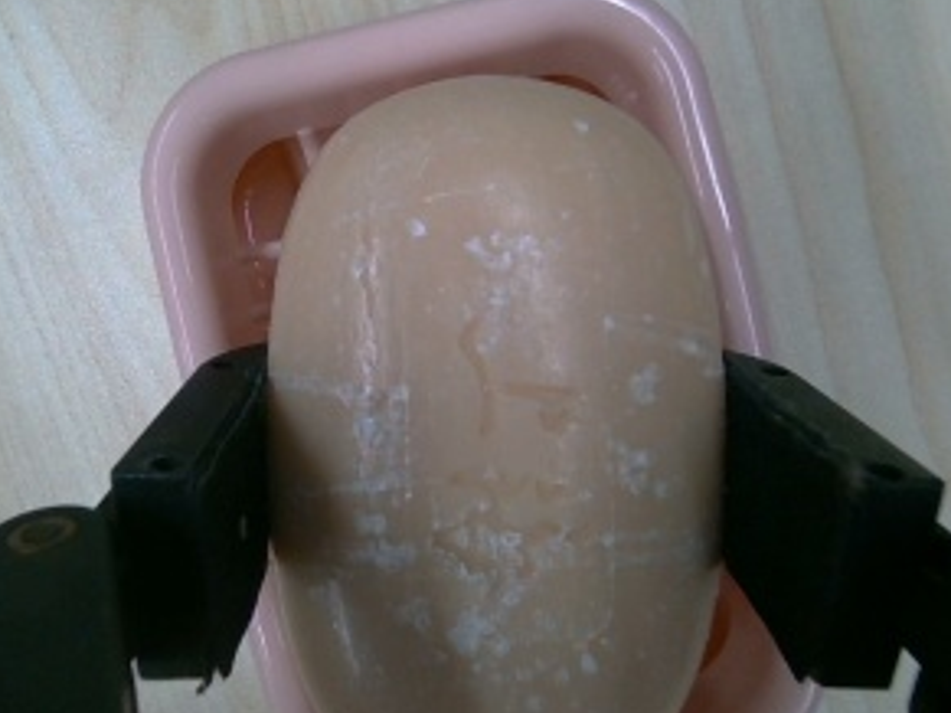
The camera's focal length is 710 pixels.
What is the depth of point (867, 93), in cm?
13.5
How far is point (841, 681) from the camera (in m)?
0.068
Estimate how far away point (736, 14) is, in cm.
13.5
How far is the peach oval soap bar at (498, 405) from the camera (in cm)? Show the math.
Real size ≈ 4.8 cm
Edge pixels: (272, 405), (720, 405)
Apparent size = 720 − 272 = 448 px
Distance = focal length × real size ÷ apparent size = 710 × 4.8 ÷ 448 = 7.6 cm
